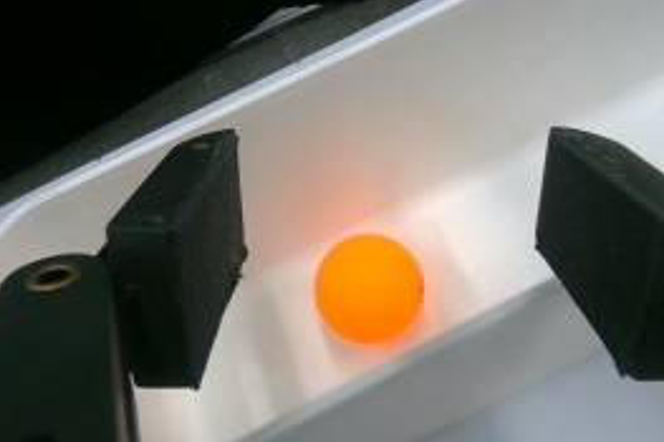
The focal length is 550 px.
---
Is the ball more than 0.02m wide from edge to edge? yep
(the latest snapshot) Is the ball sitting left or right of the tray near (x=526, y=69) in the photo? left
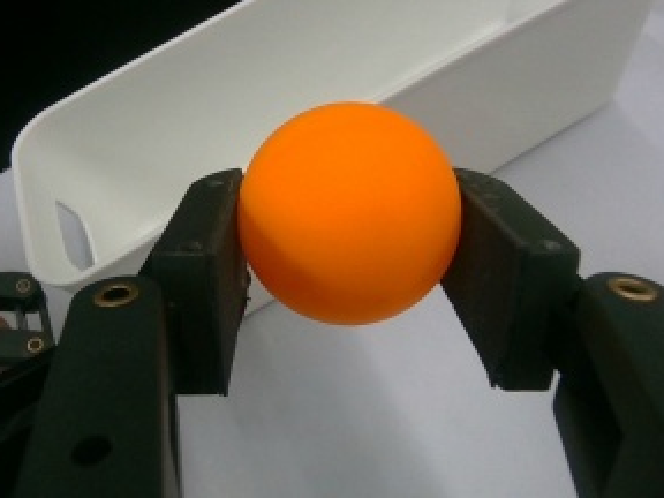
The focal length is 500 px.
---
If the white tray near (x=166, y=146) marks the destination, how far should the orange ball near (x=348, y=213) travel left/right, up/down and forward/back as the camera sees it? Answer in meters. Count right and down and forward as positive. -0.081, -0.038, +0.180
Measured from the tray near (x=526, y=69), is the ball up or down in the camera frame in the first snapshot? down
